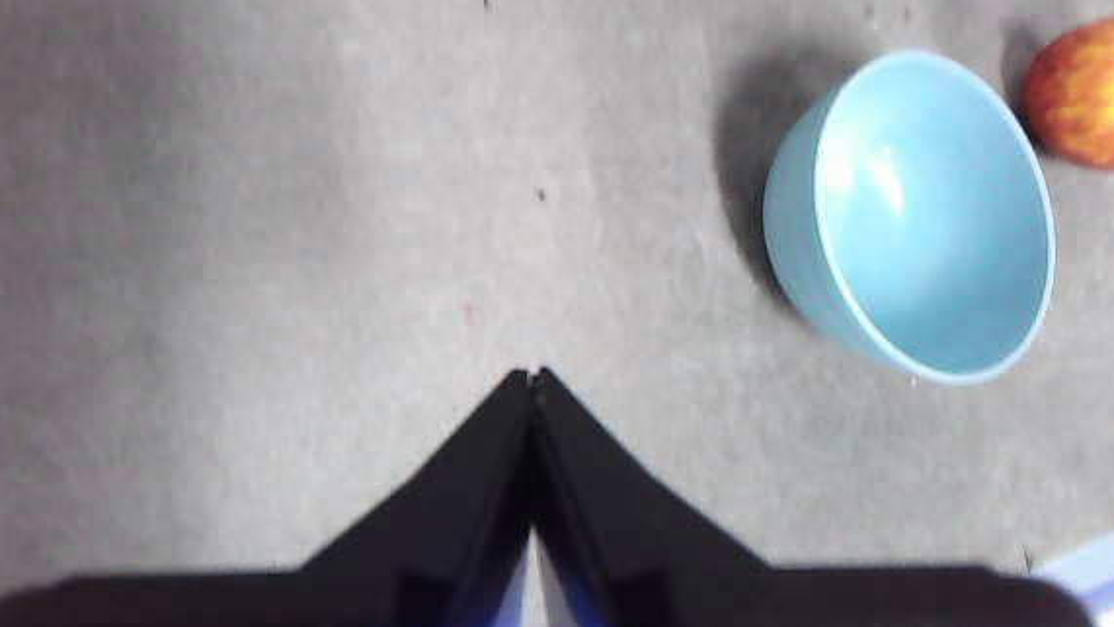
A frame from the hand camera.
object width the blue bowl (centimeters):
11.5
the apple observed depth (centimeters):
41.2
